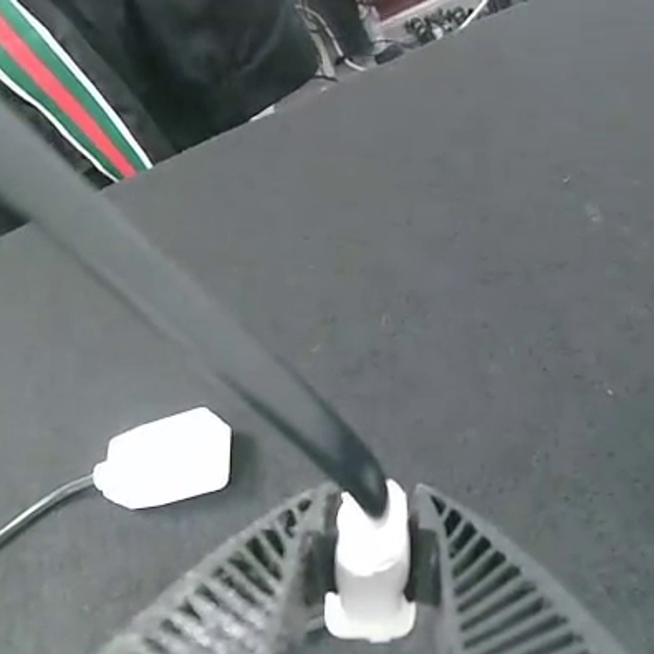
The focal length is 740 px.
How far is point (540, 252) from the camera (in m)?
0.31
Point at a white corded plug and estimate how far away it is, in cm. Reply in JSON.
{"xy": [373, 580], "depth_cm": 11.8}
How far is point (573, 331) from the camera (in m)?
0.29
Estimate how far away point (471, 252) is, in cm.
32.1
